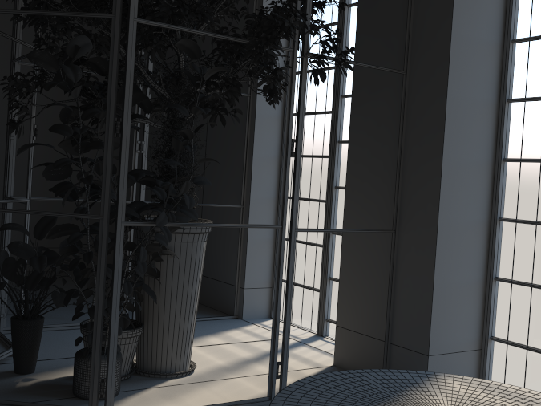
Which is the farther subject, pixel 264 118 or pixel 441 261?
pixel 264 118

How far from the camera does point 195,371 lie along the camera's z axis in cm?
518

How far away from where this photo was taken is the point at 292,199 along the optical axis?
4.56m

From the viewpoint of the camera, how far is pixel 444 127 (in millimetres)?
4738

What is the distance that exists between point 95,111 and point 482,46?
8.75 ft

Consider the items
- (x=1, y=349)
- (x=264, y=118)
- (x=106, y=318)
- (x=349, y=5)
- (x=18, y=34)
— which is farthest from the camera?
(x=264, y=118)

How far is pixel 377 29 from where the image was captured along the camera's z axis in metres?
5.33

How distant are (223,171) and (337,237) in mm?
1679

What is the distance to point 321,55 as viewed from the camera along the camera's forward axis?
15.0 ft

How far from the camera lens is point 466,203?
4.90m

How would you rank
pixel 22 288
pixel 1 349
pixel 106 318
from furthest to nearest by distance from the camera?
pixel 1 349 > pixel 22 288 > pixel 106 318

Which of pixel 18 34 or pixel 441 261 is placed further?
pixel 18 34

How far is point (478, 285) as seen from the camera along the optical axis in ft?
16.5

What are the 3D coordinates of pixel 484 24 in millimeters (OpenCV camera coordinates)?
(1483, -1236, 4887)

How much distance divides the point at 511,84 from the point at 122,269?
2952 mm

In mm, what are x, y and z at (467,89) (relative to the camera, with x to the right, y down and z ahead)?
(1349, -776, 4833)

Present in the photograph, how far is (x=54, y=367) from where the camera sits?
5.09 metres

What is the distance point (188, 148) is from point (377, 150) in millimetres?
1756

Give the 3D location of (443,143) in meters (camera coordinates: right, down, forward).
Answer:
(1.16, -0.40, 4.74)

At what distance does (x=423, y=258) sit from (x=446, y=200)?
42cm

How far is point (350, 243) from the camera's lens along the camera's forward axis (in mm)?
5503

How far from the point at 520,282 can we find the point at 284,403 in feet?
7.29

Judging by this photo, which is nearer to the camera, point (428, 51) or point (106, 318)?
point (106, 318)
